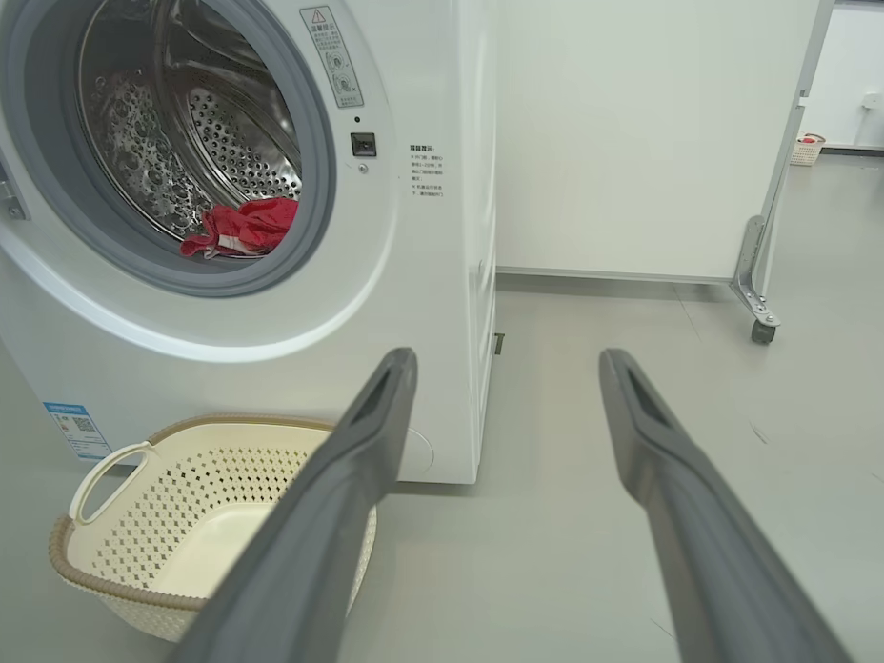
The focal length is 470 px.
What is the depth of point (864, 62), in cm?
234.0
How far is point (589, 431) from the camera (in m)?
0.76
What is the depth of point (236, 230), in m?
0.55
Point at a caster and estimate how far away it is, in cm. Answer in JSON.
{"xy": [762, 332], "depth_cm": 97.7}
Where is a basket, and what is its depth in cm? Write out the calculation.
Location: (149, 554)
Endpoints: (101, 600), (236, 416)
Span in pixels = sqrt((236 - 101)^2 + (600 - 416)^2) = 228 px
Actual span: about 22.4 cm
Distance from the camera = focal length * actual span / span in pixels = 470 * 22.4 / 228 = 46.2 cm
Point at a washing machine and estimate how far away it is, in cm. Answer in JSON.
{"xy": [135, 102], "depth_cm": 65.9}
